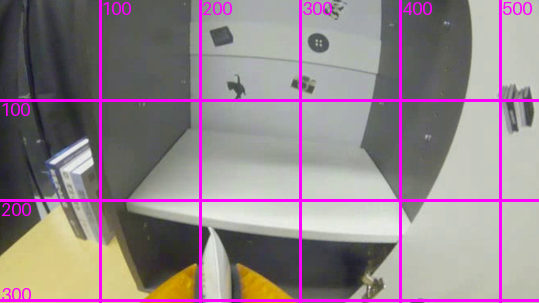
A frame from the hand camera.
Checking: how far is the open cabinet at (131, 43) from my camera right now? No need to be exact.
0.23 m.

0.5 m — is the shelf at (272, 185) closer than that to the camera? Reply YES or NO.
YES.

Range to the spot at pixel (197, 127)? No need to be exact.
0.50 m.

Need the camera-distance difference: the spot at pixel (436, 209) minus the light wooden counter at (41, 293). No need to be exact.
-0.10 m.

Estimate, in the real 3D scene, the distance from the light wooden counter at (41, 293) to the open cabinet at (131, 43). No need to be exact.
0.59 m.

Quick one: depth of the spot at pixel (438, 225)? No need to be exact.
0.21 m.

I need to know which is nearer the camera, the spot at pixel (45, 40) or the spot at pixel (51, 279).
The spot at pixel (51, 279).

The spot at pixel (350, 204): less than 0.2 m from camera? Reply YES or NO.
NO.

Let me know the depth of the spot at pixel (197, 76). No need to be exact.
0.46 m.

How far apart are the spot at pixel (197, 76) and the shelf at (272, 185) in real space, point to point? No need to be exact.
0.29 m.

